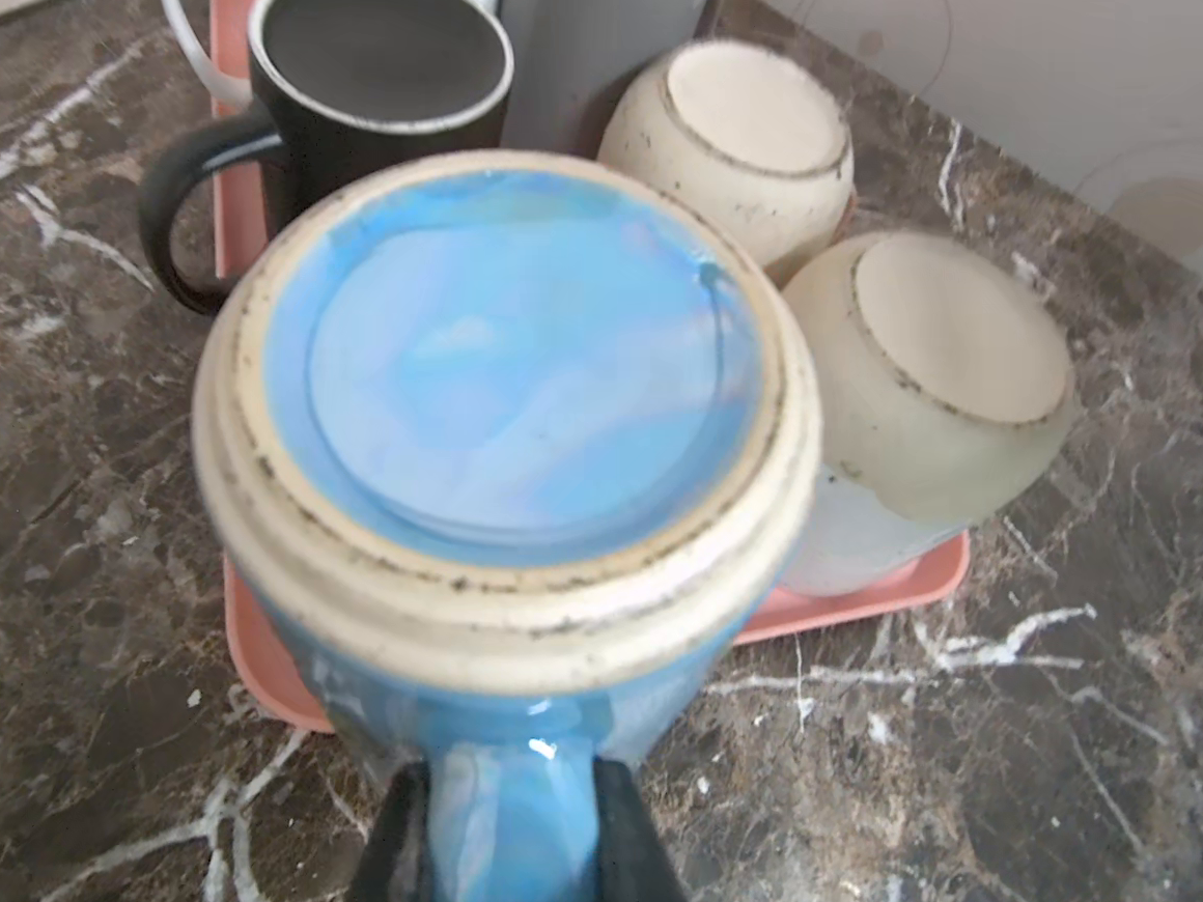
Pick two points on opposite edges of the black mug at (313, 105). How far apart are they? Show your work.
Real span: about 12.2 cm
Edge pixels: (139, 210), (478, 7)
Span in the image = sqrt((478 - 139)^2 + (210 - 7)^2) = 395 px
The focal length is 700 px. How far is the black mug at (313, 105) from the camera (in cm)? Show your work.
Depth = focal length * real span / span in the image = 700 * 12.2 / 395 = 21.6 cm
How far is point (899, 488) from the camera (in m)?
0.194
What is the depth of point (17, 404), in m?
0.236
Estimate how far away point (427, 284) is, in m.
0.098
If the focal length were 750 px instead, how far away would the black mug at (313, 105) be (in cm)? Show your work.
Depth = focal length * real span / span in the image = 750 * 12.2 / 395 = 23.2 cm
